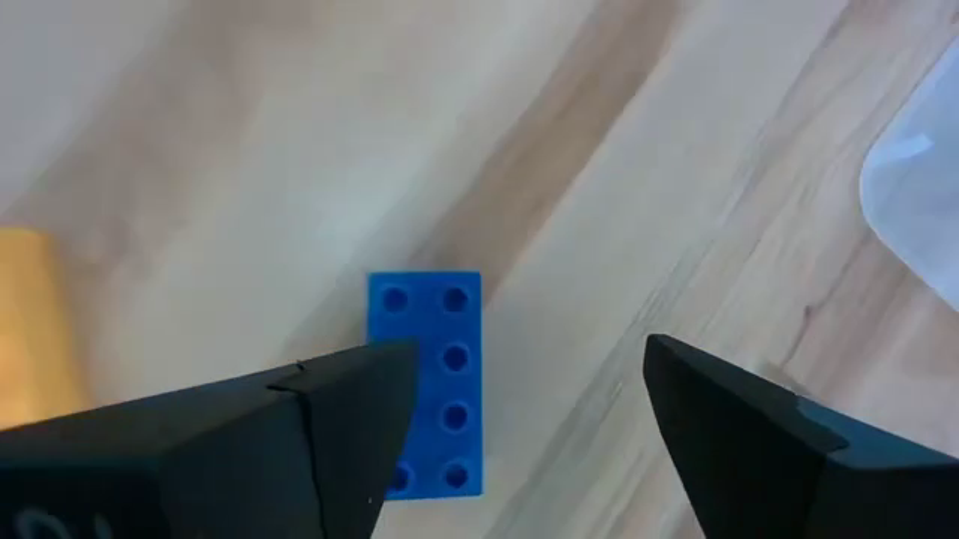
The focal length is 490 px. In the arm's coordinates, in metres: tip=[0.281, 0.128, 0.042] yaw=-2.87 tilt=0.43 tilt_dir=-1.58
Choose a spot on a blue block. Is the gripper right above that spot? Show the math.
Blue block: pixel (424, 301)
Where the gripper would land: (492, 340)
Error right in the picture ≈ -0.023 m
Error up in the picture ≈ 0.014 m
Picture right, in the arm's axes = (cos(yaw), sin(yaw)) = (cos(-2.87), sin(-2.87)) = (-0.963, -0.268)
Picture up, in the arm's axes = (-sin(yaw), cos(yaw)) = (0.268, -0.963)
Move = error right * picture right + error up * picture up = -0.023 * (-0.963, -0.268) + 0.014 * (0.268, -0.963) = (0.026, -0.007) m
New position = tip + move = (0.281, 0.128) + (0.026, -0.007) = (0.307, 0.121) m
Distance to move = sqrt(0.026^2 + (-0.007)^2) = 0.027 m
Lined up (within 0.02 m)? 0.027 >= 0.02, so no
